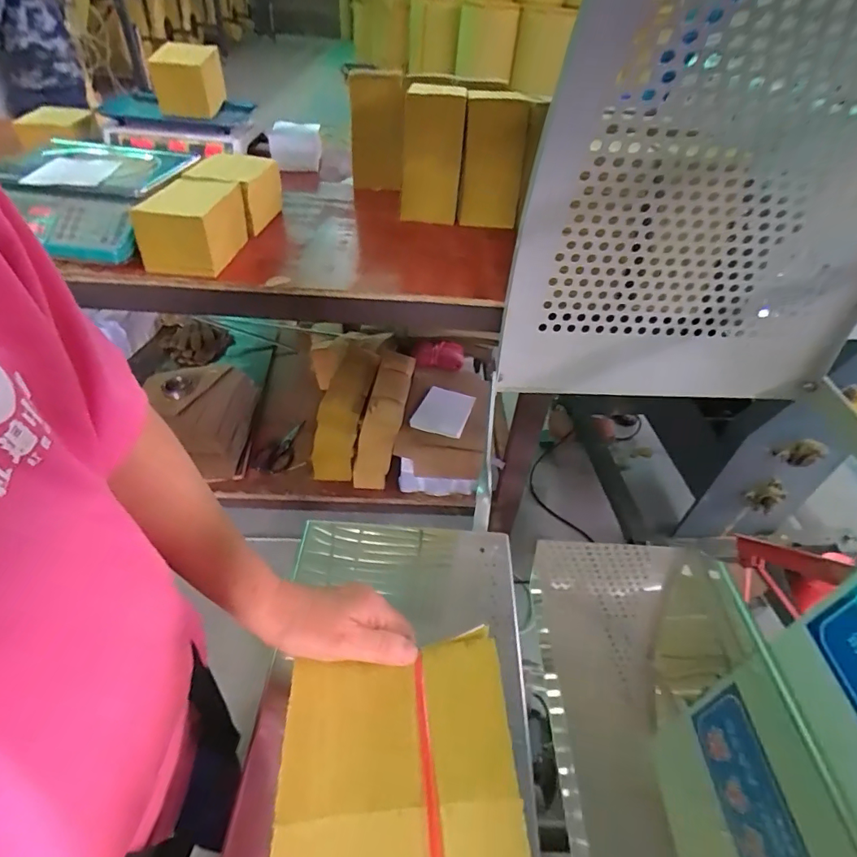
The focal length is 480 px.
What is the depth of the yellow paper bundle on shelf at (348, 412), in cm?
119.2
